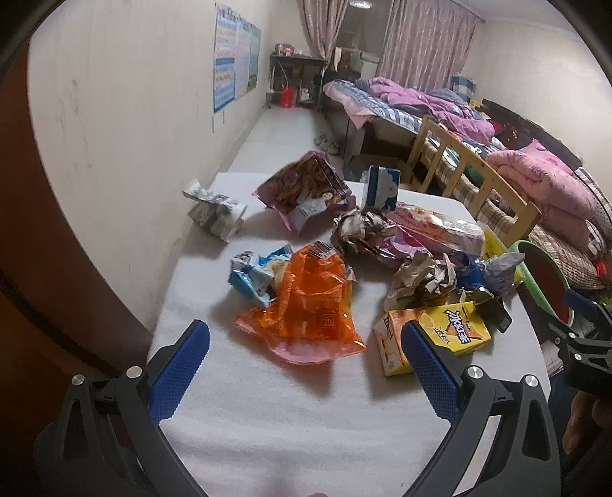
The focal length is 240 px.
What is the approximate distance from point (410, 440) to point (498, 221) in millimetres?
667

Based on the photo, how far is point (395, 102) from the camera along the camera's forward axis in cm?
103.9

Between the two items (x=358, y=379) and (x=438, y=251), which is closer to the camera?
(x=358, y=379)

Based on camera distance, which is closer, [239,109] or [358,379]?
[358,379]

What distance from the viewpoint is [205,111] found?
2.654ft

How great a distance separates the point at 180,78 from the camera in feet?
1.706

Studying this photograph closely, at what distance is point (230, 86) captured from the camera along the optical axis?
3.410ft

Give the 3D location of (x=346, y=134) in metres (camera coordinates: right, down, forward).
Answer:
(0.260, -0.795, 1.361)

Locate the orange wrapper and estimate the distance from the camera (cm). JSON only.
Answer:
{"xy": [306, 306], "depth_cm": 20.3}

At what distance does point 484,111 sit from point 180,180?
351.8 cm

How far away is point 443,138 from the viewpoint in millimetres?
781

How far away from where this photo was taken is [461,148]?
669 mm

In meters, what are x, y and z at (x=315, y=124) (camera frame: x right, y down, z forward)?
(0.090, -1.343, 2.110)

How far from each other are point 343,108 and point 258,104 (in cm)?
103.2

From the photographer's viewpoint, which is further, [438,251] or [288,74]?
[288,74]

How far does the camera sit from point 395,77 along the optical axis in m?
2.369

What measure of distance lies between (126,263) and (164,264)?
221 millimetres

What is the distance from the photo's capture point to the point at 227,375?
0.183 m
